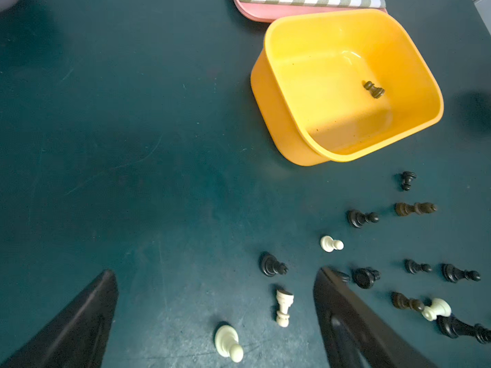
**Question:** For alignment with the pink tray at (262, 12), how should the TCP move across and up or down in its own frame in metres? Answer in JSON. Count left and up as positive.
**Answer:** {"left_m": -0.068, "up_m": 0.112}

**Question:** Forward gap along the tool axis between gripper tips and the dark pawn at (454, 274) in metres? Answer in JSON.
**Answer:** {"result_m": 0.133}

**Question:** What's the distance from my viewpoint to the pink tray at (262, 12) in metres? Answer in JSON.
**Answer:** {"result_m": 0.328}

**Question:** Find the distance between the black pawn at (358, 218) and the camera. Answer in metres. Answer in JSON.
**Answer:** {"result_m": 0.273}

**Question:** so is the black pawn at (358, 218) left of the tool tip or what
Answer in JSON.
**Answer:** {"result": false}

**Question:** Check whether the dark pawn at (454, 274) lies right of the TCP. Answer in JSON.
**Answer:** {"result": true}

